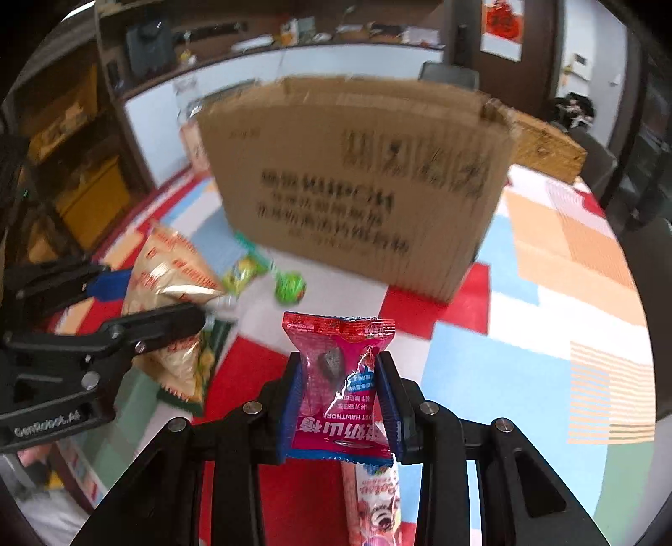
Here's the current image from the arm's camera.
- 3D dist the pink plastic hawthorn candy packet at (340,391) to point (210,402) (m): 0.128
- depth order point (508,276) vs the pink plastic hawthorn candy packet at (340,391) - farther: point (508,276)
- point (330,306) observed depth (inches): 8.4
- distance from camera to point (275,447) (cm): 5.9
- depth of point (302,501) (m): 0.126
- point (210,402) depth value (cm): 16.6
